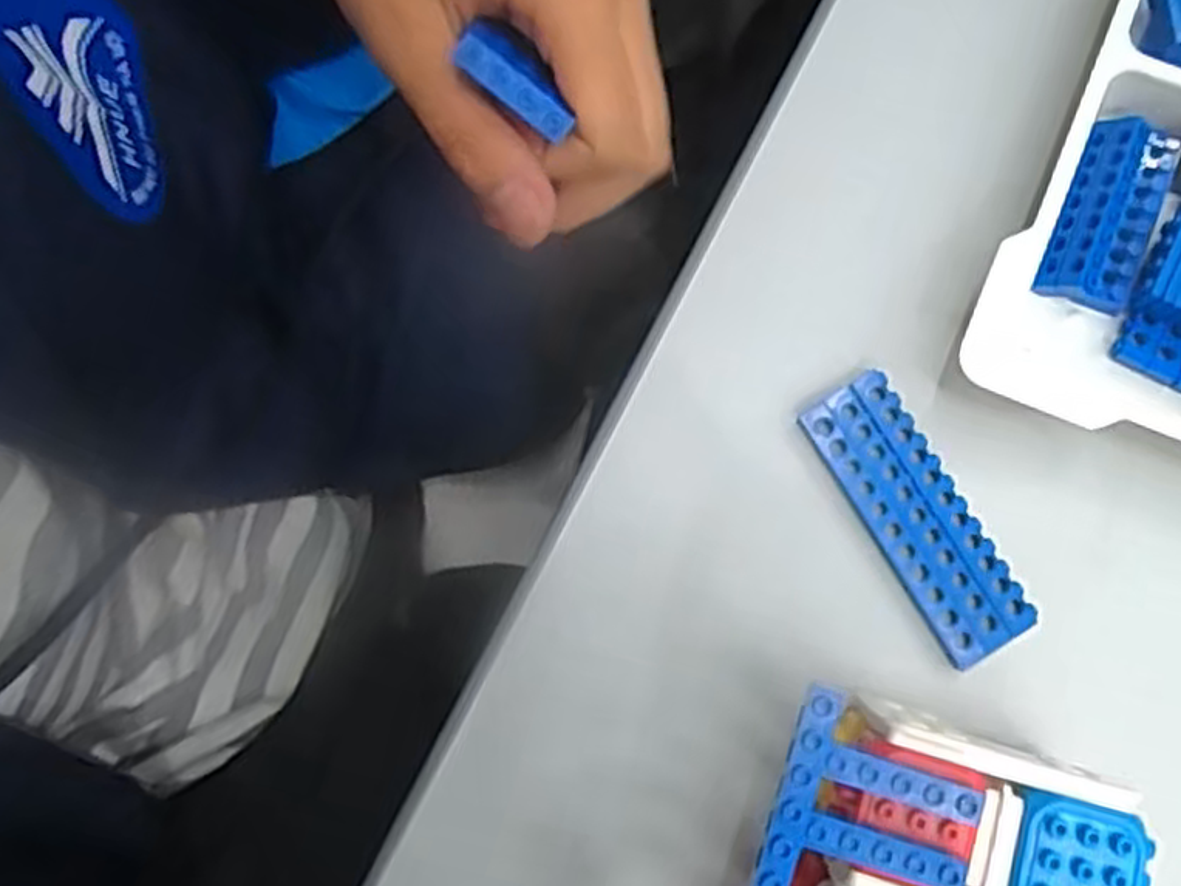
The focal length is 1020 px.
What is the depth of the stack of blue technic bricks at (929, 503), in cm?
33.1
